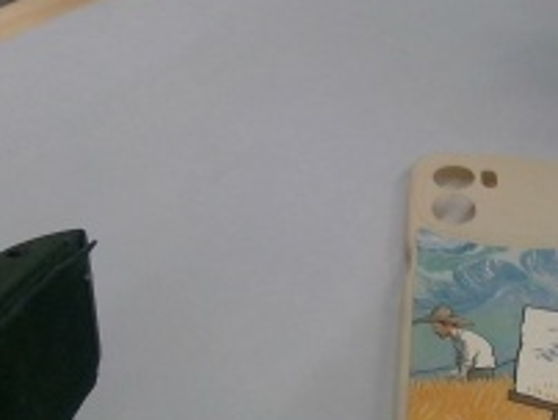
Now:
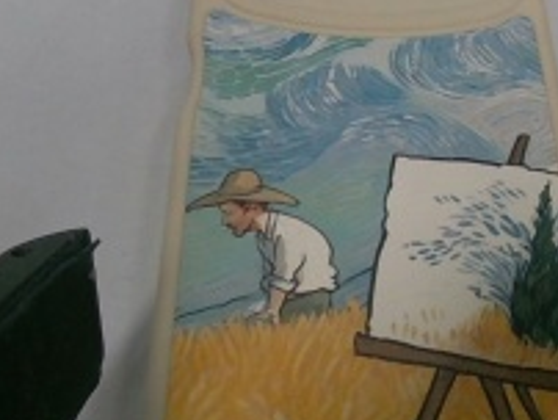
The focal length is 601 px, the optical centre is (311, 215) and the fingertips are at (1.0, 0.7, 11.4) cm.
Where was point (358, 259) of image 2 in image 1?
[507, 354]
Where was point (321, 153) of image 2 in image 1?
[484, 302]
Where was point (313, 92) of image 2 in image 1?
[478, 272]
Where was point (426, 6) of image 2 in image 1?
[539, 234]
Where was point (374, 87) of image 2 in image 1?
[512, 271]
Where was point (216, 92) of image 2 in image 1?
[425, 268]
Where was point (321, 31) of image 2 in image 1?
[480, 242]
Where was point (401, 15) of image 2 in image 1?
[525, 237]
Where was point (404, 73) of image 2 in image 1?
[528, 266]
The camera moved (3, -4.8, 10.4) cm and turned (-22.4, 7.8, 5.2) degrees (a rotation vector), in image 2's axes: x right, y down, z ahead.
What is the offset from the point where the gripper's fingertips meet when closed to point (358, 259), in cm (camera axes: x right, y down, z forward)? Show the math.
Same point in image 1: (507, 354)
Lens distortion: small
Corrected for the turn = (507, 354) rotated by (22.4, -7.8, -5.2) degrees = (419, 101)
Disparity in y = 101 - 259 = -158 px
Pixels from centre = 101 - 215 = -114 px
Depth = (focal length × move down - pixels from centre × move ahead) / disparity = (601 × (-4.8) - (-114) × 10.4) / (-158) = (-2884.8 - (-1185.6)) / (-158) = -1699.2 / (-158) = 10.8 cm
Right of the camera = (x - centre x) × depth / focal length = (358 - 311) × 10.8 / 601 = 0.8 cm
Down from the camera = (y - centre y) × depth / focal length = (259 - 215) × 10.8 / 601 = 0.8 cm
Offset = (right, down, depth) - fingertips = (0.8, 0.8, 10.8) - (1.0, 0.7, 11.4) = (-0.2, 0.1, -0.6) cm
If I closed now, would that point be between the fingertips? yes
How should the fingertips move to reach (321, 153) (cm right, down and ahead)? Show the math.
Same point in image 1: (484, 302)
Lens distortion: small
Corrected for the turn = (484, 302) rotated by (22.4, -7.8, -5.2) degrees = (397, 52)
Disparity in y = 52 - 153 = -101 px
Pixels from centre = 52 - 215 = -163 px
Depth = (focal length × move down - pixels from centre × move ahead) / disparity = (601 × (-4.8) - (-163) × 10.4) / (-101) = (-2884.8 - (-1695.2)) / (-101) = -1189.6 / (-101) = 11.8 cm
Right of the camera = (x - centre x) × depth / focal length = (321 - 311) × 11.8 / 601 = 0.2 cm
Down from the camera = (y - centre y) × depth / focal length = (153 - 215) × 11.8 / 601 = -1.2 cm
Offset = (right, down, depth) - fingertips = (0.2, -1.2, 11.8) - (1.0, 0.7, 11.4) = (-0.8, -1.9, 0.4) cm
If I closed now, would that point be between the fingertips? maybe
